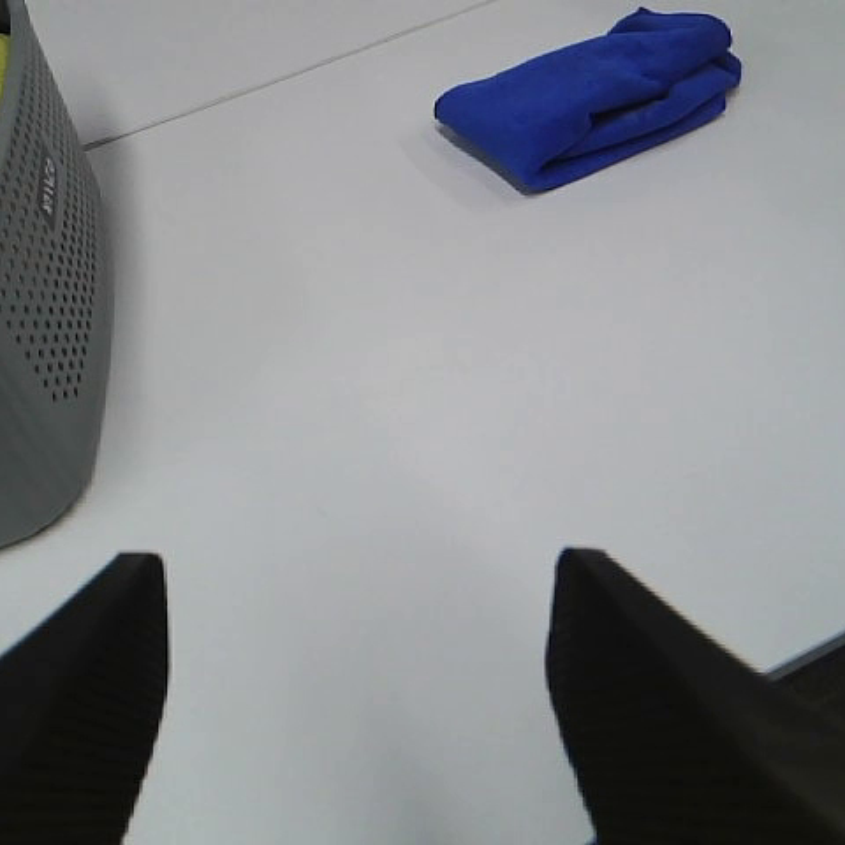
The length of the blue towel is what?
17.9cm.
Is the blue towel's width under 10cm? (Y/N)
Y.
